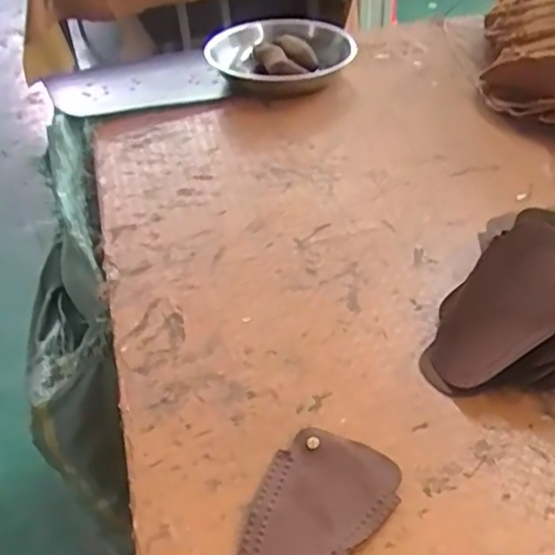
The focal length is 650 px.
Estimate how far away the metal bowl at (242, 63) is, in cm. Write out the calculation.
Edge pixels: (202, 52), (357, 52)
Actual size ≈ 21.9 cm
Apparent size = 357 − 202 = 155 px
Depth = focal length × actual size ÷ apparent size = 650 × 21.9 ÷ 155 = 91.8 cm
